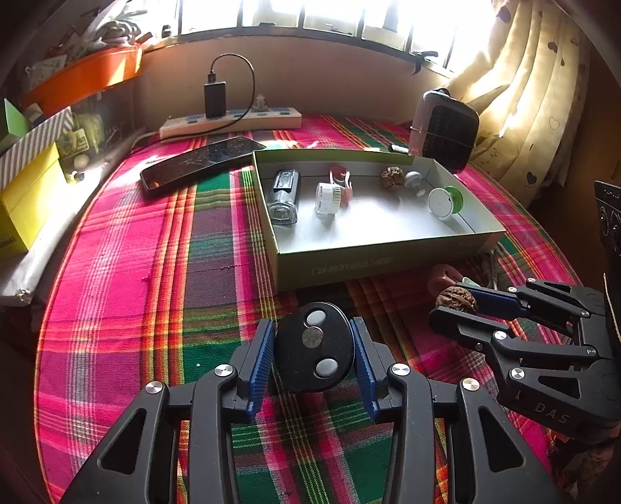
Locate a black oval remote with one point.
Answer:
(314,346)

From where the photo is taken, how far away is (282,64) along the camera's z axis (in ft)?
1.292

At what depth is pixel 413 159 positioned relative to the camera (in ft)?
0.882

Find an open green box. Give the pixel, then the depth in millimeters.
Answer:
(372,264), 158 millimeters

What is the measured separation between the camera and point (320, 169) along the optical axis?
24.9 cm

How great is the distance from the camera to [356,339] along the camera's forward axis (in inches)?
3.93

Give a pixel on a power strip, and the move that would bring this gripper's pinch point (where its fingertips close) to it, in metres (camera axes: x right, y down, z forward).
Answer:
(275,120), offset (-0.061, -0.284, 0.229)

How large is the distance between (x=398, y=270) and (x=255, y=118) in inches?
13.56

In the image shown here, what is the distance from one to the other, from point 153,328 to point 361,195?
22.4 cm

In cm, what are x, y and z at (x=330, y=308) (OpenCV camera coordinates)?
(1.0, 2.2, 11.7)

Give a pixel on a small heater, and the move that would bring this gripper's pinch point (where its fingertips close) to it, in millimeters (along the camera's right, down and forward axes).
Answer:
(446, 129), offset (208, -240, 150)

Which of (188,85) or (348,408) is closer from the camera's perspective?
(348,408)

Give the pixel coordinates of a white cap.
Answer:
[328, 197]

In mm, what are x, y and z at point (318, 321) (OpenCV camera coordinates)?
(4, 28, 115)

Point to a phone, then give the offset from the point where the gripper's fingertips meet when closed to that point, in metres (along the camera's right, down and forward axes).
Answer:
(202, 161), offset (-0.128, -0.157, 0.114)

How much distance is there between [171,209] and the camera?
199 millimetres

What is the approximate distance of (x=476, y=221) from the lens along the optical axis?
229mm

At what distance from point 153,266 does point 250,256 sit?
7.9 cm

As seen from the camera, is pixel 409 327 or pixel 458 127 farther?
pixel 458 127

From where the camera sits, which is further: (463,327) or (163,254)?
(163,254)

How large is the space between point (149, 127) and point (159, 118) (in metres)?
0.035

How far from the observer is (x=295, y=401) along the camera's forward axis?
0.112m

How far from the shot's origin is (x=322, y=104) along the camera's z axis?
1.584ft
